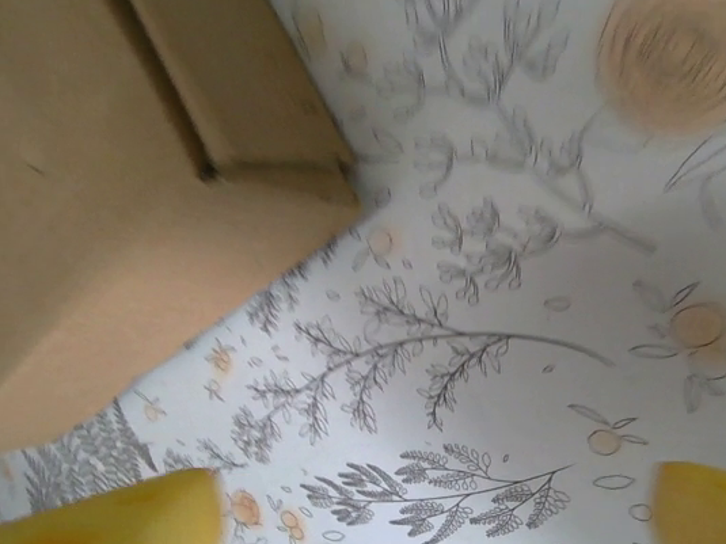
Input: Measure the sideways offset of the cardboard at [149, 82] from the jaws.
(1) left by 6.7 cm (2) right by 6.7 cm
Output: 1
Input: Up-down offset from the TCP line to the cardboard, per the wrist camera?
(1) down by 6.4 cm (2) up by 6.4 cm
Output: 2
Input: Tell me how much farther the gripper must advance to line up with the cardboard.
(1) 4.0 cm (2) 10.2 cm (3) 16.3 cm (4) 6.4 cm
Output: 4
